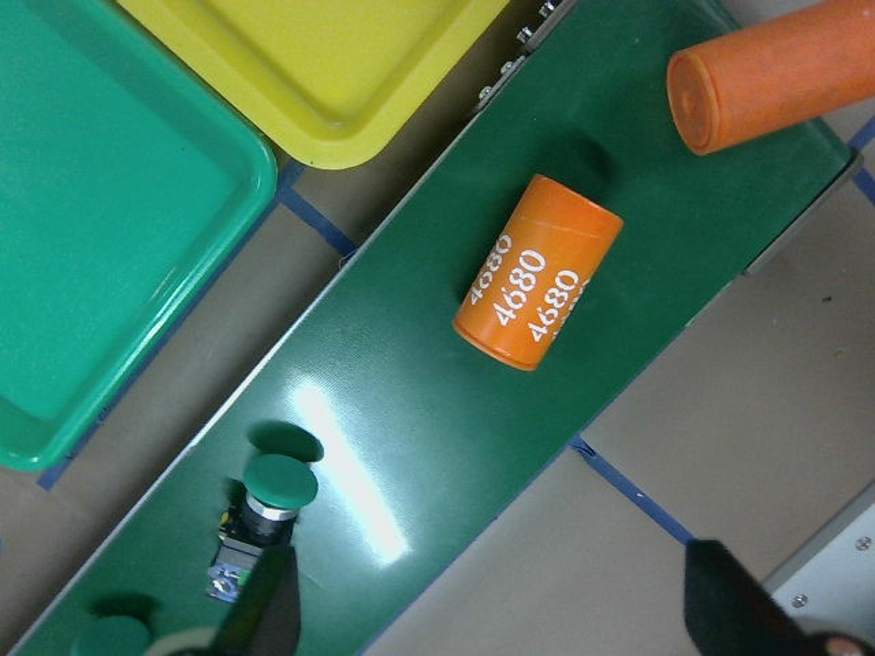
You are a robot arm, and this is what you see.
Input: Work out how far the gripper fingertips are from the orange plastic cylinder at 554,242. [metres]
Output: About 0.155 m
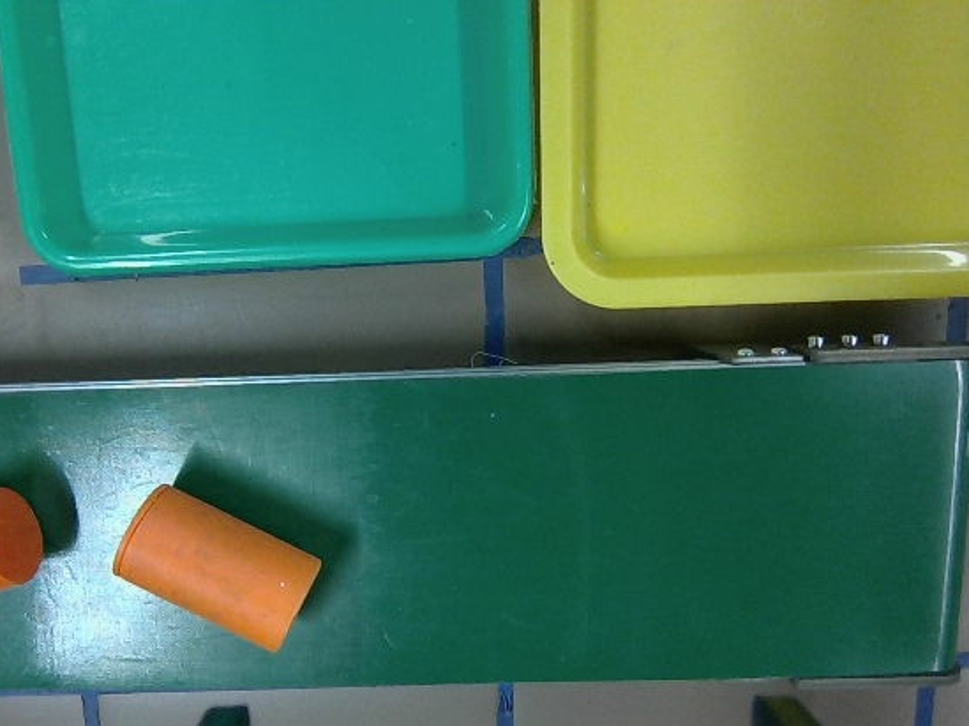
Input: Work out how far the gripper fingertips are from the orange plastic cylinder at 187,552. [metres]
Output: About 0.235 m
